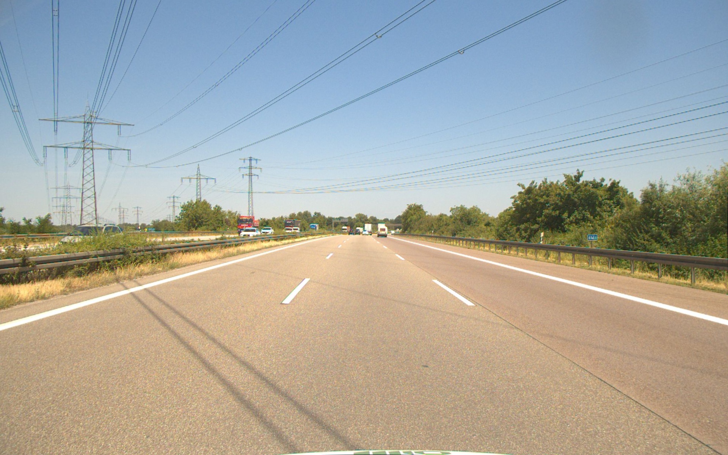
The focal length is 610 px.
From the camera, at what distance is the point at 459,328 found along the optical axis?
957cm

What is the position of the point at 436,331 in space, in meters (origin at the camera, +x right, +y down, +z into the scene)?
(1.01, 1.55, 9.22)

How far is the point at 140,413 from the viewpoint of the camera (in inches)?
201

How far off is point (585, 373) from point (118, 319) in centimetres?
743

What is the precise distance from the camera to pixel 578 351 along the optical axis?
7.84 m

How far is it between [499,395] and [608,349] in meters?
2.95

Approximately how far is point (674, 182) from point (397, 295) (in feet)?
63.3

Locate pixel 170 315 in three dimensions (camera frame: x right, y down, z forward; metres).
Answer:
(-3.51, 1.54, 10.76)

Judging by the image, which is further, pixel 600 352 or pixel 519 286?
pixel 519 286

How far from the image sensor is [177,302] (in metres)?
12.7

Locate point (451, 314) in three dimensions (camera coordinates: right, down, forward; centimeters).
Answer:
(149, 158, 1113)

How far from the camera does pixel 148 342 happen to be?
26.8ft

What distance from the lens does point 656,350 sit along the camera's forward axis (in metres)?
7.89

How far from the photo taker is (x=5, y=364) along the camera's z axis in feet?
22.2

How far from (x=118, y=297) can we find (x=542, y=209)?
38.3 metres

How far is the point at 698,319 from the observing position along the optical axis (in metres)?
10.7

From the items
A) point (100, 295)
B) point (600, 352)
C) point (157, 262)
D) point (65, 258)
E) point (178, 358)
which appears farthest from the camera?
point (157, 262)

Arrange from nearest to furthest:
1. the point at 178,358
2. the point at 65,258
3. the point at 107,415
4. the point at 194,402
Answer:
the point at 107,415 → the point at 194,402 → the point at 178,358 → the point at 65,258

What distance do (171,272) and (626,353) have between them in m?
17.2

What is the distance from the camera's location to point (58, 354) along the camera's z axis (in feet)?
24.0

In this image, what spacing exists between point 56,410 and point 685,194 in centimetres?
2724

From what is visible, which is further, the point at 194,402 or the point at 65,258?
the point at 65,258

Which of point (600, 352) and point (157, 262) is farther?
point (157, 262)
